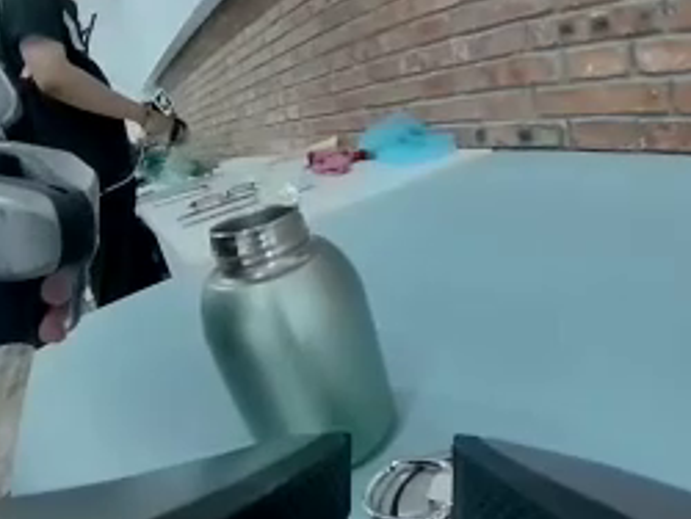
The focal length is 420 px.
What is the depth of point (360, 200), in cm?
63.8
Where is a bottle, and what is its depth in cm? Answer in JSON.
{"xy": [288, 327], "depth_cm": 15.7}
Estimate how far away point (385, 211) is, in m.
0.567
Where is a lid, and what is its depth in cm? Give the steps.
Position in the image: (263, 236)
Endpoints: (215, 252), (304, 222)
Apparent size = sqrt((304 - 215)^2 + (252 - 222)^2) = 94 px
Physical size: about 3.6 cm
Depth = focal length * physical size / apparent size = 420 * 3.6 / 94 = 16.1 cm
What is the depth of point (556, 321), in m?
0.264
